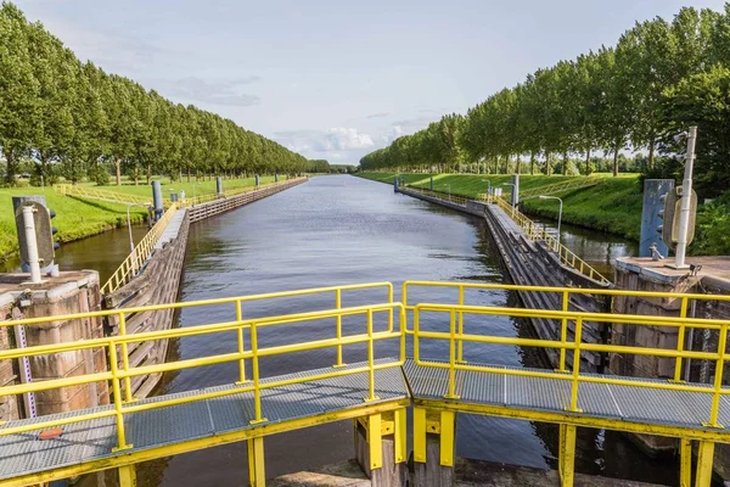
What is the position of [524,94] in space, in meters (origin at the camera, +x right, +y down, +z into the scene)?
(26.80, -24.97, 74.75)

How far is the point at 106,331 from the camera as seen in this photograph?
10.9 meters

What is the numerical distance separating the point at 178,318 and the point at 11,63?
35.4 meters

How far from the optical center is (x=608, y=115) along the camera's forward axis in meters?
55.5

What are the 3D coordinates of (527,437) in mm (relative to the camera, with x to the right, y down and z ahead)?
(3794, 4532, 10422)

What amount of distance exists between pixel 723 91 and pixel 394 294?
2781 cm

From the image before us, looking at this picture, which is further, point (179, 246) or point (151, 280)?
point (179, 246)

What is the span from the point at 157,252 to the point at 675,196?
63.9 feet

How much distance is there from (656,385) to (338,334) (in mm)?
5094

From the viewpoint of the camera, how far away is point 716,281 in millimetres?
9016

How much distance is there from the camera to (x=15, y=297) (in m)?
8.36

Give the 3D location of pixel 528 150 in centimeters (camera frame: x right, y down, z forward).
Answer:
(2844, -1618, 7756)

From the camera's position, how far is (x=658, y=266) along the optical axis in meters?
10.5

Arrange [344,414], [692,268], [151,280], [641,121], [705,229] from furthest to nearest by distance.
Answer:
[641,121] > [705,229] > [151,280] > [692,268] > [344,414]

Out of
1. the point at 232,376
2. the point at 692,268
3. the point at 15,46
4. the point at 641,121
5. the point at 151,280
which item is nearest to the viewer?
the point at 692,268

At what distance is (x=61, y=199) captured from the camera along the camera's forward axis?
44.8 metres

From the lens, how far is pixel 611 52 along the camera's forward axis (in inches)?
2435

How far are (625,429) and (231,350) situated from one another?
12104 millimetres

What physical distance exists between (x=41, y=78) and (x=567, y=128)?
209 ft

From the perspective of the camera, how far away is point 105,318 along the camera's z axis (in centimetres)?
1090

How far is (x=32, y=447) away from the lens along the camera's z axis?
5.87 meters

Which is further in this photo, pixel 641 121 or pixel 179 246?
pixel 641 121

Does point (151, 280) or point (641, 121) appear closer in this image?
point (151, 280)
